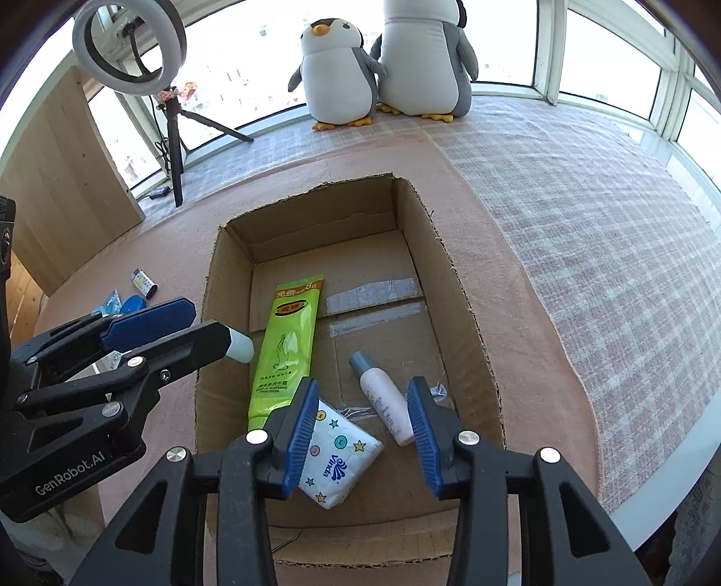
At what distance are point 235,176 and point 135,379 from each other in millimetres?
422

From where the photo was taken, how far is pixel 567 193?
0.873ft

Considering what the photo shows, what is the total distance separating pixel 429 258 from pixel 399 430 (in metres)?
0.119

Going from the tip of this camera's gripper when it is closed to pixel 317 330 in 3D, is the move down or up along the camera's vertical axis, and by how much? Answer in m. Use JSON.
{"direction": "up", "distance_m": 0.022}

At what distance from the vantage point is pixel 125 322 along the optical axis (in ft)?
0.349

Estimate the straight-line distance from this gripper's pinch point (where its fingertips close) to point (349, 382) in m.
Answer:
0.073

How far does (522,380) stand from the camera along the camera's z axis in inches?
7.13

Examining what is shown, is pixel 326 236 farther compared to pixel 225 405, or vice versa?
pixel 326 236

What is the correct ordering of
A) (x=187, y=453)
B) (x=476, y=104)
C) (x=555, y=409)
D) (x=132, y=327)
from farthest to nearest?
(x=476, y=104) > (x=555, y=409) > (x=132, y=327) > (x=187, y=453)

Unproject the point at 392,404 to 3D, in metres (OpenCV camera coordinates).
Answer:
(0.020, 0.059, 0.174)

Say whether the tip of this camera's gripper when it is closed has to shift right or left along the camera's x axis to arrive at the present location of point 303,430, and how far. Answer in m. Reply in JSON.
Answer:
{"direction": "left", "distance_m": 0.021}

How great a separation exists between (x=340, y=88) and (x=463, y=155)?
8.82 inches

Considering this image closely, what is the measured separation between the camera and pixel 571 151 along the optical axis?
312mm

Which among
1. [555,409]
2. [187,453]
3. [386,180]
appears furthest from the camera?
[386,180]

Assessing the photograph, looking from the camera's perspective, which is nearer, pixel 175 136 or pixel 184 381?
pixel 184 381

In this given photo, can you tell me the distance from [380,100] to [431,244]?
400 millimetres

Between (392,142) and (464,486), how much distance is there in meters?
0.415

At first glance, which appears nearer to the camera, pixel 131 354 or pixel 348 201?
pixel 131 354

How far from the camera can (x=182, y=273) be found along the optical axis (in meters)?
0.296

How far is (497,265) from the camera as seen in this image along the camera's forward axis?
0.749 feet

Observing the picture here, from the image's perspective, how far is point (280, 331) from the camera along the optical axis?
19.7cm

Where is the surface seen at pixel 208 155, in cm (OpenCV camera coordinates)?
(-32.3, -33.1, 45.2)

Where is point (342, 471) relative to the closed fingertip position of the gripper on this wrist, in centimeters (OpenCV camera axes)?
(-1.2, 5.4, 1.2)

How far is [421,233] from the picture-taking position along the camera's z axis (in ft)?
0.657

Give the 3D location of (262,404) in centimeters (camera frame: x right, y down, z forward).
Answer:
(-5.8, 5.3, 14.9)

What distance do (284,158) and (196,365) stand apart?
1.276 ft

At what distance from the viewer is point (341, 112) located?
1.222 feet
